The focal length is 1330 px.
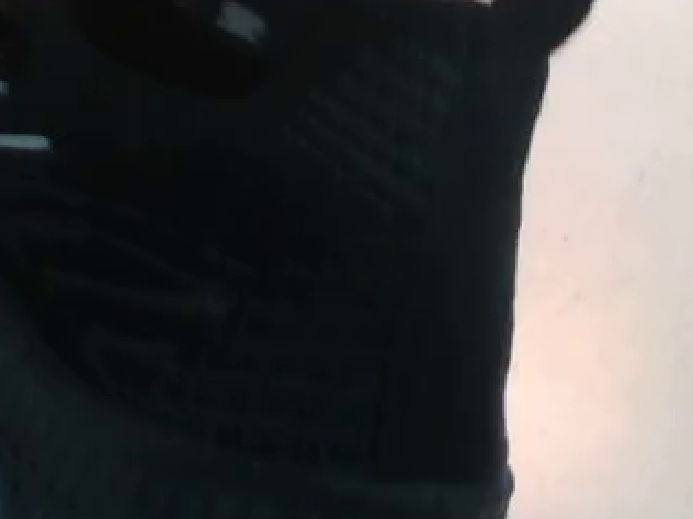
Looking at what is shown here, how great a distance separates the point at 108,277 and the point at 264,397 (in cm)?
3.4

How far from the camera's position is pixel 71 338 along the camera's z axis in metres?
0.22

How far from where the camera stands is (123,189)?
226 millimetres

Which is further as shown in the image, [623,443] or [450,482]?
[623,443]

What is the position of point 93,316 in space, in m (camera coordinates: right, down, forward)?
(-0.042, 0.009, 0.218)

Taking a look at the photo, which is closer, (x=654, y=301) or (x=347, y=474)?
(x=347, y=474)

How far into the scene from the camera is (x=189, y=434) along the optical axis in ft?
0.69

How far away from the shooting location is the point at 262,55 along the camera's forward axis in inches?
8.51

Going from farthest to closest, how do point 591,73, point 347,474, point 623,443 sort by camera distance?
1. point 591,73
2. point 623,443
3. point 347,474

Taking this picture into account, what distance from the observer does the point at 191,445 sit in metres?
0.21

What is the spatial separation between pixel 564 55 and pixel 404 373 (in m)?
0.50

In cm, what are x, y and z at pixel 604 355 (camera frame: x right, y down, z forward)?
(10.3, 3.9, 54.7)

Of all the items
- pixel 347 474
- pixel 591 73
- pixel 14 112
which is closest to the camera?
pixel 347 474

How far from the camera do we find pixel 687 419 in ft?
1.73

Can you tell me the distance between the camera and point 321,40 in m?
0.21

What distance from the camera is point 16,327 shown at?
224 mm

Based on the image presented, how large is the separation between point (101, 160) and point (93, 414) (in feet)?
0.15

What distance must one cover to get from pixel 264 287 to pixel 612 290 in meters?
0.38

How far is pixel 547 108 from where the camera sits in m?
0.66

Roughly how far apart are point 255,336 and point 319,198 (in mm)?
24

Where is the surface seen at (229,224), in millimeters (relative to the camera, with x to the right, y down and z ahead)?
(-19, -6, 217)

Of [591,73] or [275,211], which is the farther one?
[591,73]

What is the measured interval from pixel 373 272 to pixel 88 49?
0.226 ft
